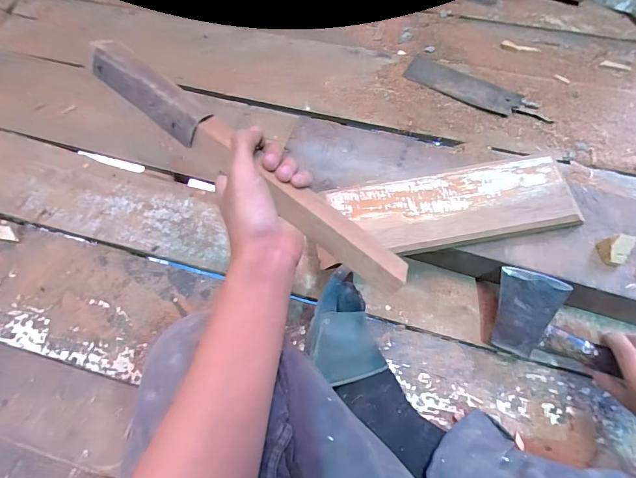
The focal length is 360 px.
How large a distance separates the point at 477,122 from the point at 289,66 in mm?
383

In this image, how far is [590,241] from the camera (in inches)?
18.74

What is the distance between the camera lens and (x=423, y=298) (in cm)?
53.8

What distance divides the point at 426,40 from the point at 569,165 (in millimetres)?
374

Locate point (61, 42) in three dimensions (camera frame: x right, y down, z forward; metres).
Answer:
(-0.530, -0.405, 0.750)

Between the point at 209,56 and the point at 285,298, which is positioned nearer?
the point at 285,298

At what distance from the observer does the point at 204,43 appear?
2.557 ft

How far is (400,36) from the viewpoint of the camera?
75.4cm

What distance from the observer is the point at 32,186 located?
0.62 m

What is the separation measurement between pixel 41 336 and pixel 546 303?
709 mm

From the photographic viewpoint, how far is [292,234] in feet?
0.98

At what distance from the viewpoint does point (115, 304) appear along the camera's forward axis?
1.809ft

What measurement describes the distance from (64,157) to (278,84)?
1.359 ft

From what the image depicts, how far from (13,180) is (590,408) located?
953mm

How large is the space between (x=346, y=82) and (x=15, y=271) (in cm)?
66.3

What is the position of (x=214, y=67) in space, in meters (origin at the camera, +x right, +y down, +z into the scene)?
(-0.212, -0.352, 0.746)

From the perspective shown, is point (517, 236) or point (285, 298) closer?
point (285, 298)

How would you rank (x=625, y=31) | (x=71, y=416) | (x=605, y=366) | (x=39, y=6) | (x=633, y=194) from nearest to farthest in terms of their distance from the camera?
(x=605, y=366)
(x=71, y=416)
(x=633, y=194)
(x=625, y=31)
(x=39, y=6)

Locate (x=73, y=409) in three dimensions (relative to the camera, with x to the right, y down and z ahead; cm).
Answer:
(-33.6, 23.4, 49.9)

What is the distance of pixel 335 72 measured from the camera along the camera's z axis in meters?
0.72

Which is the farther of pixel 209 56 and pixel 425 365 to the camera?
pixel 209 56

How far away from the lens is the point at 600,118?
661mm

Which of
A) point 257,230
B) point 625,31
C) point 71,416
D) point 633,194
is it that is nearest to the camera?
point 257,230
